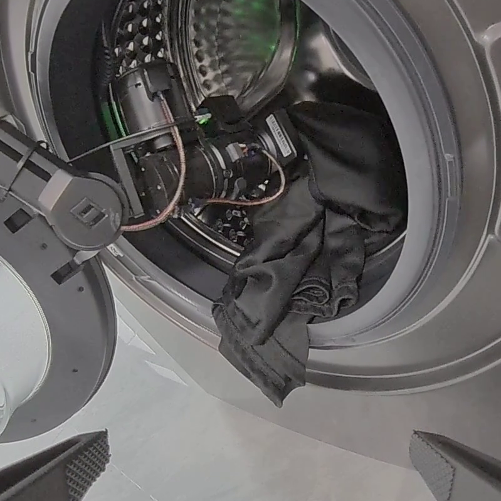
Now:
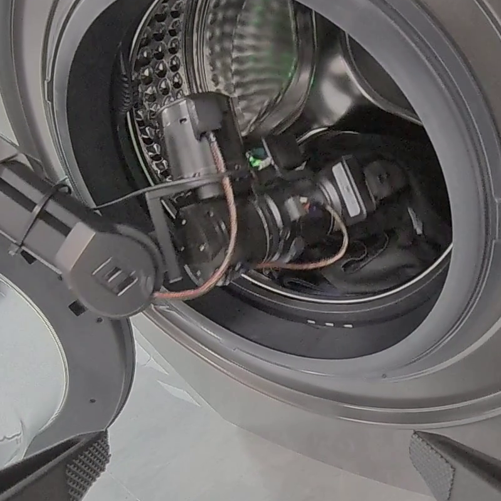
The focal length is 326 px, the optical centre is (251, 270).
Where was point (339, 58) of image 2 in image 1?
[320, 35]
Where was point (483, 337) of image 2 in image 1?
[444, 299]
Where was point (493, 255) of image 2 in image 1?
[448, 215]
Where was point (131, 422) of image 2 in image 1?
[115, 396]
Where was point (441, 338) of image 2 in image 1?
[404, 301]
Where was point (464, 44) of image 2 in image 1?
[411, 10]
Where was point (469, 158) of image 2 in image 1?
[419, 118]
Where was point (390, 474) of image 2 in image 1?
[365, 446]
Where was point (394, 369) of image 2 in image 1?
[359, 333]
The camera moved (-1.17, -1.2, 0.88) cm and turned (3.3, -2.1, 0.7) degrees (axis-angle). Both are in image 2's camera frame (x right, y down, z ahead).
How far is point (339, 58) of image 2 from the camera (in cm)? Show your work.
Same point in image 1: (320, 35)
Lens distortion: too large to triangulate
Depth by eye ~ 33.0 cm
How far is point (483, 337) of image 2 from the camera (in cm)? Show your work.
Same point in image 1: (444, 299)
Lens distortion: too large to triangulate
Depth by eye ~ 15.3 cm
